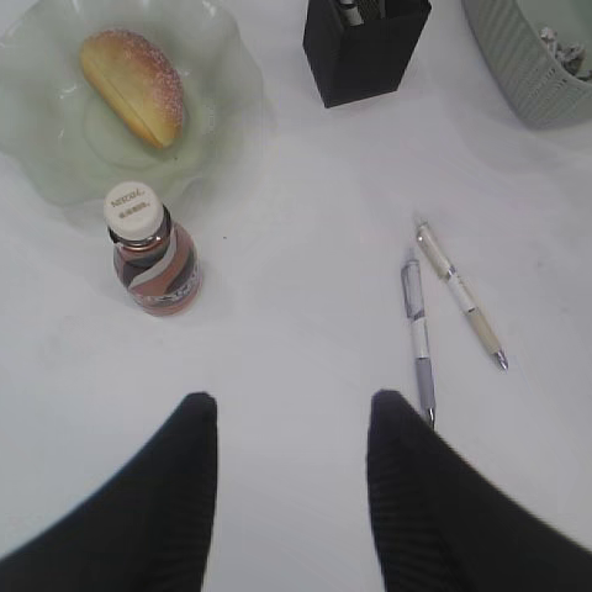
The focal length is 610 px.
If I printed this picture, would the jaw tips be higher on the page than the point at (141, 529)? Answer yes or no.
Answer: Yes.
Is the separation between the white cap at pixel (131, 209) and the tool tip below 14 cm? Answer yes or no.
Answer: No.
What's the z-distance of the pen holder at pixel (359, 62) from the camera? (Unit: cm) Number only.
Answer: 50.0
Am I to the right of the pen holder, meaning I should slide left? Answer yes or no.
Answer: No.
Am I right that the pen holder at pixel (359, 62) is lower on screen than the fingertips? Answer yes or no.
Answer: No.
